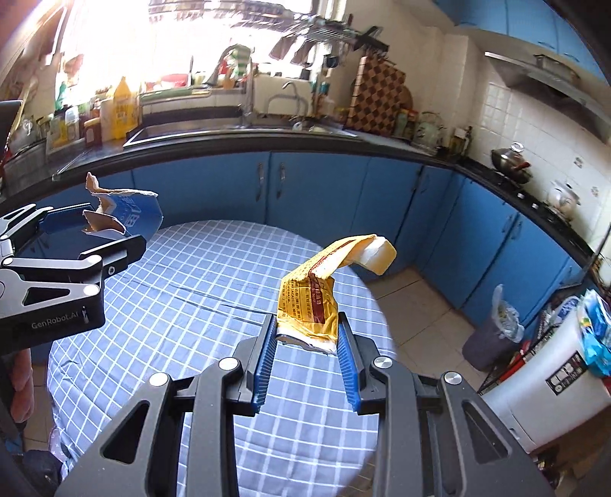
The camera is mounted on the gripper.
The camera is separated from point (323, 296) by 12 centimetres.
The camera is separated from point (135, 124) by 60 centimetres.
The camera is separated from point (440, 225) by 127 centimetres.
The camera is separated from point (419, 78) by 114 centimetres.
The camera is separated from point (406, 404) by 5 centimetres.
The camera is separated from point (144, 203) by 14 centimetres.
